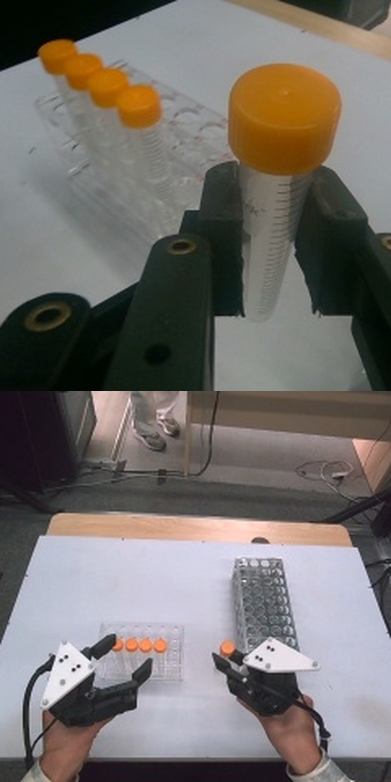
1. How much distance separates the camera from pixel <39, 341>? Roughly is fine.
~56 mm.
2. Please tell me the depth of the orange cap at <284, 118> as seen from the camera. Roughly is fine.
~52 mm.
3. Which of pixel <260, 249> and pixel <16, 104> is at the greater distance from the camera?
Pixel <16, 104>.
